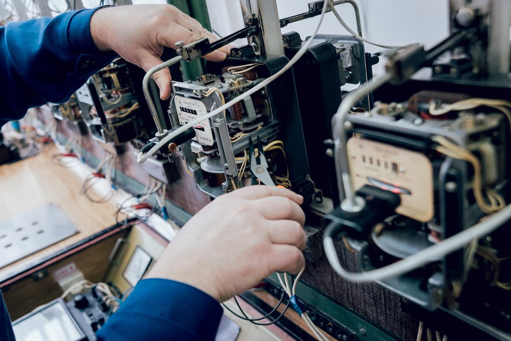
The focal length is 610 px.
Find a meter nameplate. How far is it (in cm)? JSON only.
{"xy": [395, 175], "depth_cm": 56.9}
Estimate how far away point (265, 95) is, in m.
0.81
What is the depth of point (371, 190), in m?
0.58
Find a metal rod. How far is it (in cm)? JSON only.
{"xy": [343, 141], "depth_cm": 56.7}
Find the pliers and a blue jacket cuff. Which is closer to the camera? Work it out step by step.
Pliers: pixel (259, 164), depth ≈ 80.6 cm
Blue jacket cuff: pixel (82, 32), depth ≈ 90.4 cm
Depths: 80.6 < 90.4
Answer: pliers
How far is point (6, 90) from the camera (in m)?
0.95
